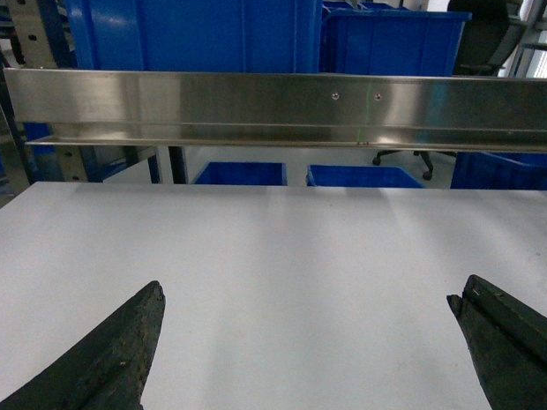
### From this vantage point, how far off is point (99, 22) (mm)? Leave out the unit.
458

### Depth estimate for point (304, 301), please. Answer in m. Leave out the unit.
0.365

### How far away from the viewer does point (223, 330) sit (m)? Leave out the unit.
0.332

